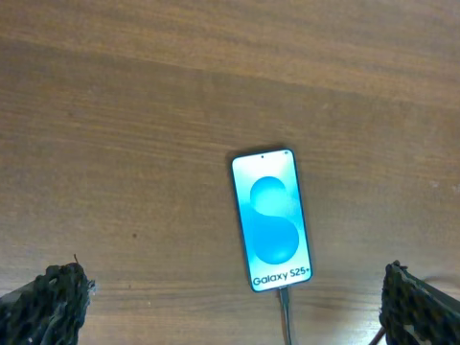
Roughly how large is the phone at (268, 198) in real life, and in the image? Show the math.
Actual size ≈ 15.8 cm
Edges: (261, 152), (282, 285)
Size in the image = √((282 - 261)² + (285 - 152)²) = 135 px
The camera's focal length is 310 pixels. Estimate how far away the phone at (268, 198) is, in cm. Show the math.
Depth = focal length × actual size / size in the image = 310 × 15.8 / 135 = 36.3 cm
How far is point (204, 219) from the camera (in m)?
0.36
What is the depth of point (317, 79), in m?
0.38
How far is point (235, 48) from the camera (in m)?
0.36
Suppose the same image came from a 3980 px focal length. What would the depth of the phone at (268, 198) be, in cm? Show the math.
Depth = focal length × actual size / size in the image = 3980 × 15.8 / 135 = 465.8 cm
